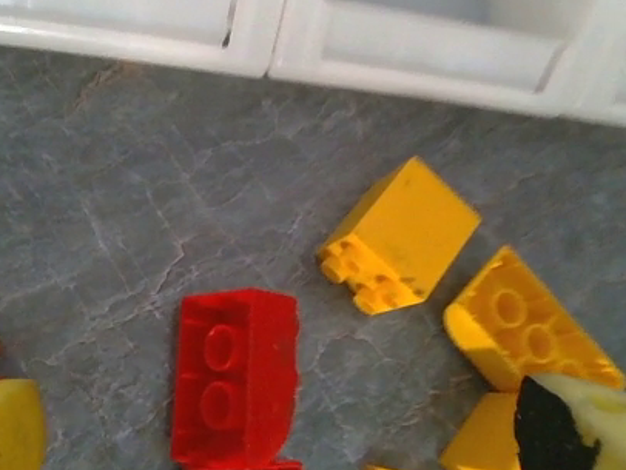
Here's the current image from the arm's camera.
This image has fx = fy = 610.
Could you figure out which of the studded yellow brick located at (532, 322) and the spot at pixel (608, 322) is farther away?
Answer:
spot at pixel (608, 322)
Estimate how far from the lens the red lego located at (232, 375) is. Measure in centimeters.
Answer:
17.5
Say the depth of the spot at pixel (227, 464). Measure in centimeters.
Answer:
16.7
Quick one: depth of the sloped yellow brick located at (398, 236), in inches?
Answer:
7.8
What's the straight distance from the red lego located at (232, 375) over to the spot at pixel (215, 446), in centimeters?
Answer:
2.0
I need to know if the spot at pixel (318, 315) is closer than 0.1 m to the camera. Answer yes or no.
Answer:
No.
